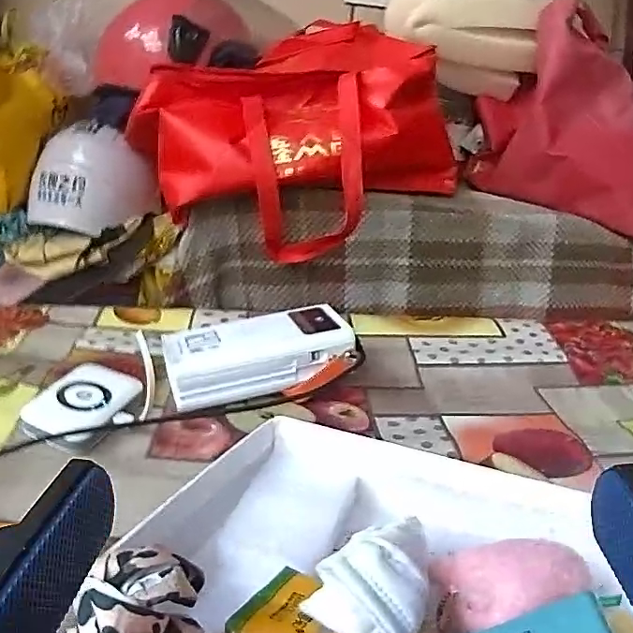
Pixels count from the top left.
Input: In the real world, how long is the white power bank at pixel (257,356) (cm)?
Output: 14.5 centimeters
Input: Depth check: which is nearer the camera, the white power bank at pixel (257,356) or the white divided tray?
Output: the white divided tray
